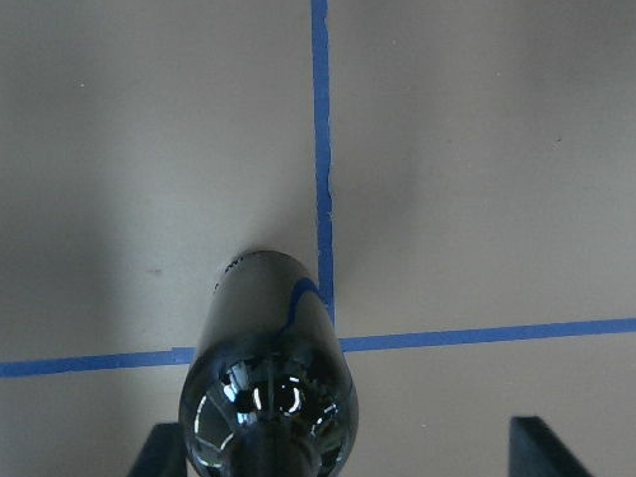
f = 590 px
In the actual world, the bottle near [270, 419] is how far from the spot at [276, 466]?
about 2.4 cm
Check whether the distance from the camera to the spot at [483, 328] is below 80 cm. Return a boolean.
true
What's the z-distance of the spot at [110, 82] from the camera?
about 34.3 cm
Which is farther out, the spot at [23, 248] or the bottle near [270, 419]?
the spot at [23, 248]
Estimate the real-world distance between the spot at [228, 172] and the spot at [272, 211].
about 3.7 cm
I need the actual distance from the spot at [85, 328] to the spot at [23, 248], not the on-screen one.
about 6.3 cm
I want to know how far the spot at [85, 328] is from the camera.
about 37.6 cm
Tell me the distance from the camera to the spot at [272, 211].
about 37.0 cm
